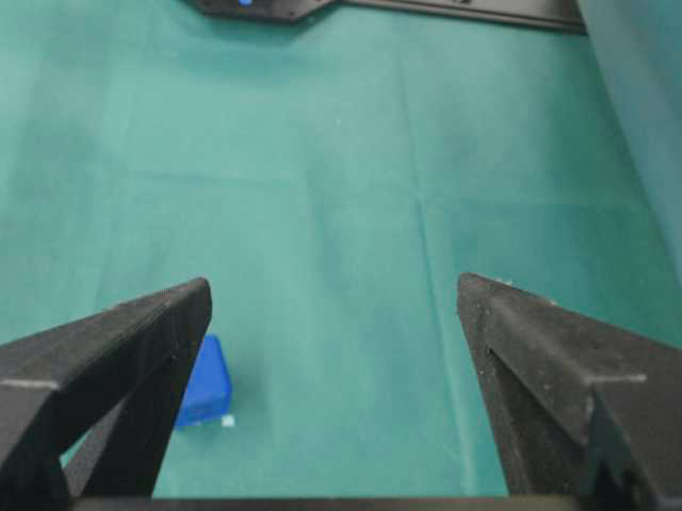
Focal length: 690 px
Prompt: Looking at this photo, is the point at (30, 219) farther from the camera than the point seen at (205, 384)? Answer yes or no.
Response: yes

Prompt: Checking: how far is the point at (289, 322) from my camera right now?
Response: 48.4 cm

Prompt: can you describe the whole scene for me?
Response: a creased green cloth covers most of the view, with a dark gripper finger on each side at the bottom. a blue block sits by the left finger with a small pale square next to it. there's dark equipment along the top edge and a light blue surface at the upper right.

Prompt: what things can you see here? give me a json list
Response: ["gripper fingers", "blue block", "green cloth", "small pale square", "dark bar", "light blue surface"]

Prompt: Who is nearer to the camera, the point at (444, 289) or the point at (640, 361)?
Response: the point at (640, 361)

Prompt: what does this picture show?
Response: two dark gripper fingers reach over a green cloth with a blue block partly hidden behind the left one.

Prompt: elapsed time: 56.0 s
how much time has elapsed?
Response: 56.0 s have elapsed.

